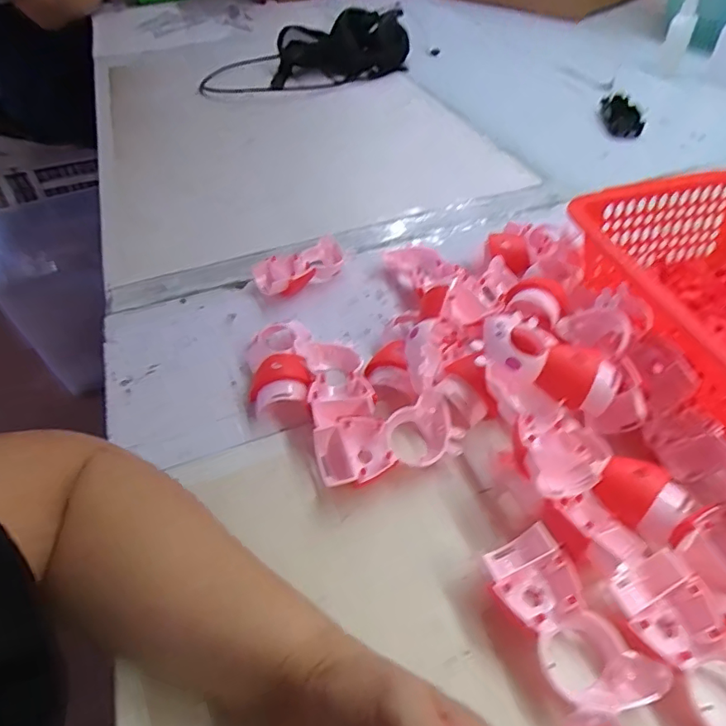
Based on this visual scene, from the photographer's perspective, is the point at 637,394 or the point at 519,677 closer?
the point at 519,677

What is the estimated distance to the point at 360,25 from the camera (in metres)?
0.99

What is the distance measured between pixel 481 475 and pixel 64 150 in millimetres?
1716

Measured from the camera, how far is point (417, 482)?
37.8 centimetres

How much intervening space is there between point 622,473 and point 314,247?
0.37m

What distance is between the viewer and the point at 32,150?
1561 millimetres

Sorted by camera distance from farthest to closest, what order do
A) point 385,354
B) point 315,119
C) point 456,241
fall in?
point 315,119 > point 456,241 > point 385,354

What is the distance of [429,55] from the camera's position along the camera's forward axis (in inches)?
41.19

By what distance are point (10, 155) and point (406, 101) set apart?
4.503ft

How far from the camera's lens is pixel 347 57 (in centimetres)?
99.3

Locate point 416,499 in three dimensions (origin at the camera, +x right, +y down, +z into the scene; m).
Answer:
(0.038, 0.098, 0.370)

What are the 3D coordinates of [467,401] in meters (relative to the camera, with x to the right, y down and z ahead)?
(0.080, 0.029, 0.394)

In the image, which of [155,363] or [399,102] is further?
[399,102]

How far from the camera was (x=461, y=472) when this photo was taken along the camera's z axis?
377 millimetres

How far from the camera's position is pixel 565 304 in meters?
0.47

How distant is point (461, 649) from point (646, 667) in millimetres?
97

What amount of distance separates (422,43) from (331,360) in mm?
903

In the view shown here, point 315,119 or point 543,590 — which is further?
point 315,119

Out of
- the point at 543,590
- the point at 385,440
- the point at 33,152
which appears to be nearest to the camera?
the point at 543,590

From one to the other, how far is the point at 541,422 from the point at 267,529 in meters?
0.20

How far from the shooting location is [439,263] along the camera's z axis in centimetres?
51.9

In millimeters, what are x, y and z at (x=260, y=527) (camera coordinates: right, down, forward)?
(-70, 113, 356)

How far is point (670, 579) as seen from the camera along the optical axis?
0.30m
